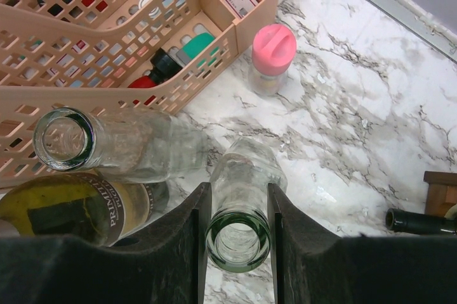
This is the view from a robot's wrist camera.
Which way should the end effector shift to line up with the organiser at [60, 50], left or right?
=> Confirmed: left.
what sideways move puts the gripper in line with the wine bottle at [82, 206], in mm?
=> My estimate is 114 mm to the left.
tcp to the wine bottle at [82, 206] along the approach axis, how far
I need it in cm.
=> About 1.4 cm along the axis.
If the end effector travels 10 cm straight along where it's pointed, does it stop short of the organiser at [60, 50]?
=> yes
